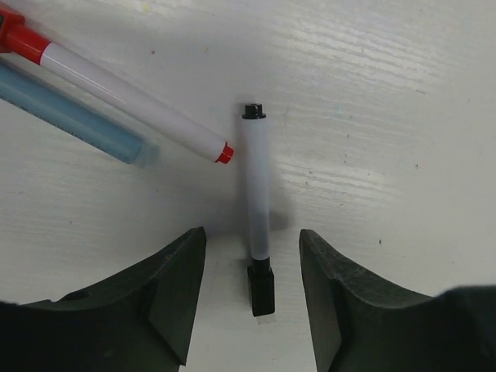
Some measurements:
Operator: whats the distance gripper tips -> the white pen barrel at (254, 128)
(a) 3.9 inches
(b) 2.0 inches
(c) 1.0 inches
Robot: (b)
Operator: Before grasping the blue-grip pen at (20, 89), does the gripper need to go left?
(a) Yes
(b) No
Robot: (a)
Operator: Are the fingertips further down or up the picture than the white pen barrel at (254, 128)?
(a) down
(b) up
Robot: (a)
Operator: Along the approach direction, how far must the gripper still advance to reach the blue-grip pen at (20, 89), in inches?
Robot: 0.5 inches.
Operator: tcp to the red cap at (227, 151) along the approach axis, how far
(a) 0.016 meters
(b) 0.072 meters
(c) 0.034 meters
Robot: (a)
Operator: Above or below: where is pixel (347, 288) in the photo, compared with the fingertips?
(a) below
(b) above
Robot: (a)
